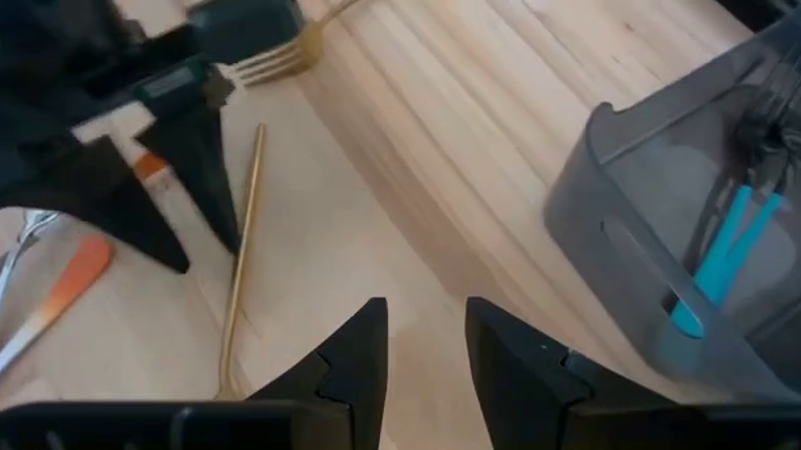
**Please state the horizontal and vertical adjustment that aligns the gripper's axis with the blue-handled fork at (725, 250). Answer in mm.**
Move 163 millimeters to the right and 27 millimeters down.

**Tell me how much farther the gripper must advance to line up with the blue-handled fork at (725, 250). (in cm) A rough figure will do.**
Something like 11 centimeters.

